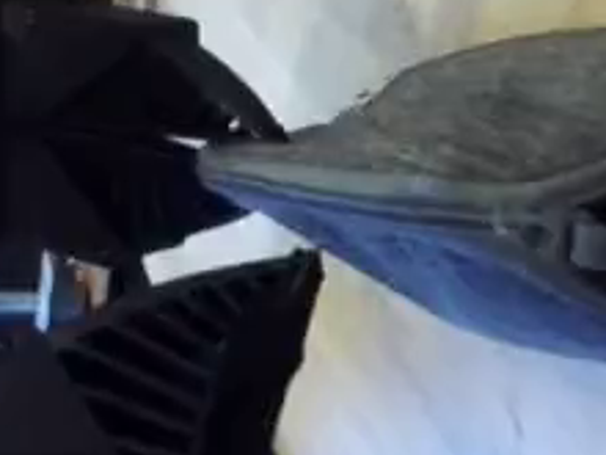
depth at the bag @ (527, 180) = 0.20 meters
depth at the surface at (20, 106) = 0.38 meters
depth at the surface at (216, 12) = 0.71 meters
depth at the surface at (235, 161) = 0.31 meters
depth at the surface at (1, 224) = 0.39 meters
